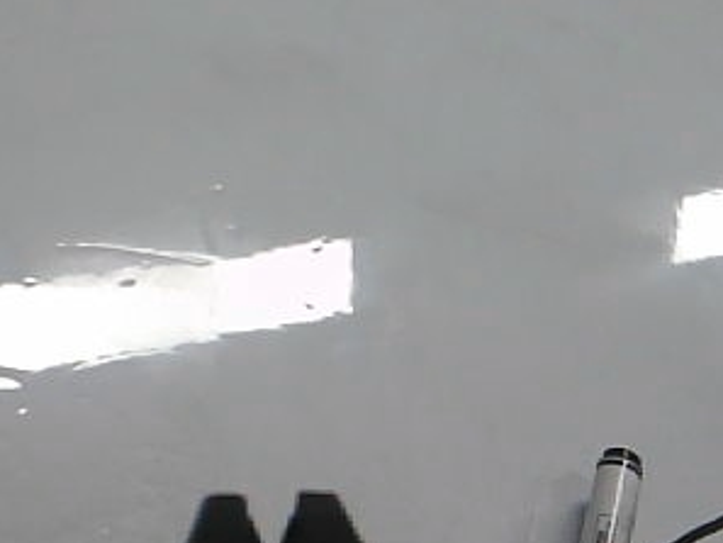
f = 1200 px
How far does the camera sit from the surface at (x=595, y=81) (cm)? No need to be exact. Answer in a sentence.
Along the camera's viewing axis, the surface at (x=595, y=81) is 56cm out.
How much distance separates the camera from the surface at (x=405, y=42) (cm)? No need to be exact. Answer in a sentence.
The surface at (x=405, y=42) is at a depth of 52cm.
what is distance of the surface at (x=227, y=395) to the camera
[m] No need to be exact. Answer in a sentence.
The range from the camera to the surface at (x=227, y=395) is 0.40m.
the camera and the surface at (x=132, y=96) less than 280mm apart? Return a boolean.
false
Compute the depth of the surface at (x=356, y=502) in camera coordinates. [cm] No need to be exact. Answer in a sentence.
From the lens, the surface at (x=356, y=502) is about 40cm away.
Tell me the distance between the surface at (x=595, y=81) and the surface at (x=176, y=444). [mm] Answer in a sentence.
As the crow flies, the surface at (x=595, y=81) to the surface at (x=176, y=444) is 283mm.
